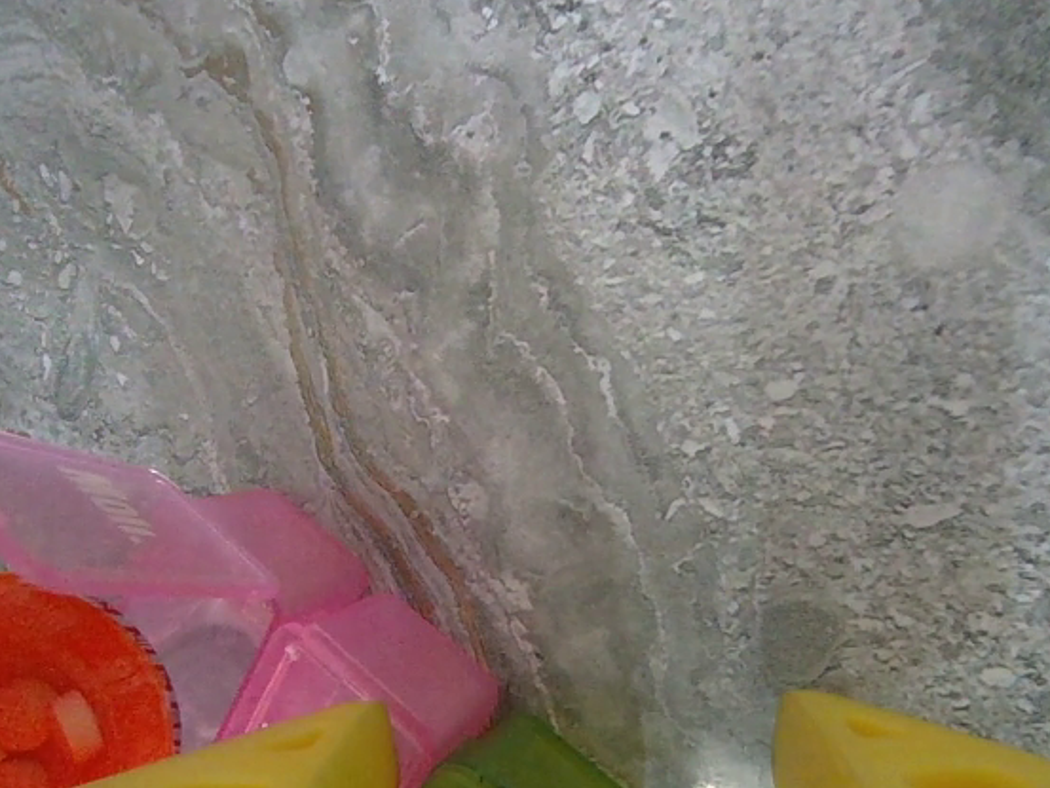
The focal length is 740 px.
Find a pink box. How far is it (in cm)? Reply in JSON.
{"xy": [365, 650], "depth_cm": 10.2}
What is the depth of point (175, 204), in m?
0.130
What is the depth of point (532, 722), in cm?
10.9
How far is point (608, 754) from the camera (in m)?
0.108
